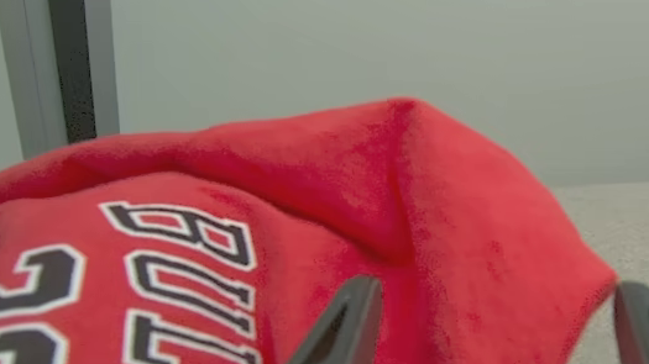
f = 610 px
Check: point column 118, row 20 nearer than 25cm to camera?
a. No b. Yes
a.
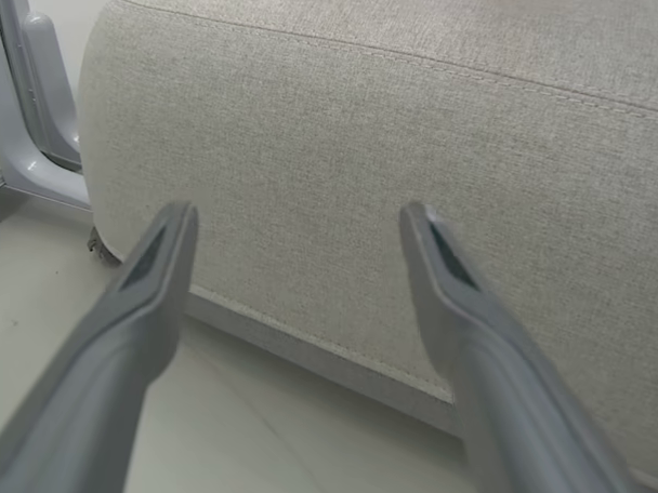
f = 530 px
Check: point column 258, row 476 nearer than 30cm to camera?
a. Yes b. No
b.
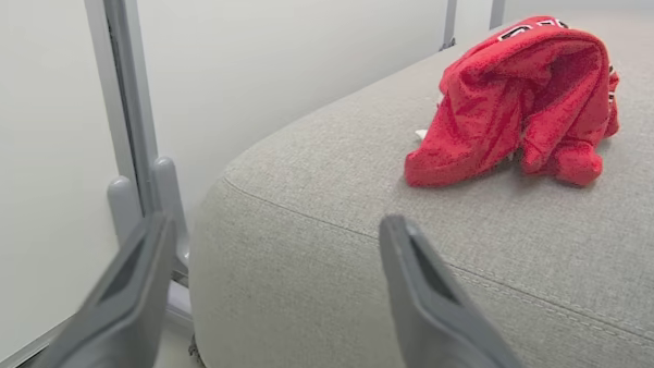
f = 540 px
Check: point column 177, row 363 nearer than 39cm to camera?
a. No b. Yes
a.
